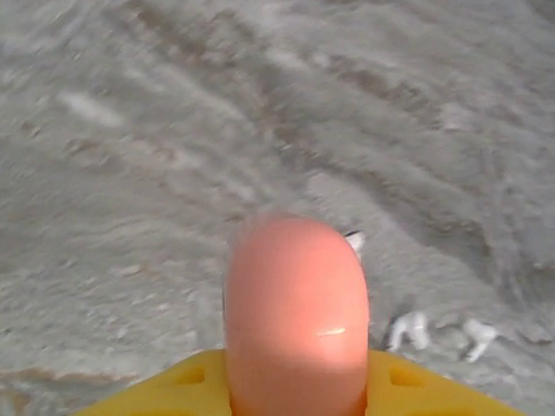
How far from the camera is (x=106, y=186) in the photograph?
0.867 feet

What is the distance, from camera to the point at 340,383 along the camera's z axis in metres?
0.071

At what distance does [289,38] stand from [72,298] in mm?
250

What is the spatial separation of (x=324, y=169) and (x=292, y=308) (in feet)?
0.926

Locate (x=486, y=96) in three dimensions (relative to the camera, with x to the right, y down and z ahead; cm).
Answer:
(20.5, -10.9, 50.7)

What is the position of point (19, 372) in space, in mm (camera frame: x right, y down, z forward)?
(-103, 65, 212)

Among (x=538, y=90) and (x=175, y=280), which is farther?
(x=538, y=90)

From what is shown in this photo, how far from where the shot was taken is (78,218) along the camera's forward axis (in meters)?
0.250

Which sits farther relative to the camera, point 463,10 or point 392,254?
point 463,10

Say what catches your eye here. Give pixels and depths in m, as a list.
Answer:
- salmon-pink rounded case [296, 363]: 0.069 m

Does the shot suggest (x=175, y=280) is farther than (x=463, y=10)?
No

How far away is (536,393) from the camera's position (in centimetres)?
35.9

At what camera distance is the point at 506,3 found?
640mm

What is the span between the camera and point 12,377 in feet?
0.688

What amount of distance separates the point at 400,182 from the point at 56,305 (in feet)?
0.815

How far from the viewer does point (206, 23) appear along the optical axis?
351 mm

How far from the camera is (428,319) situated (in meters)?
0.338
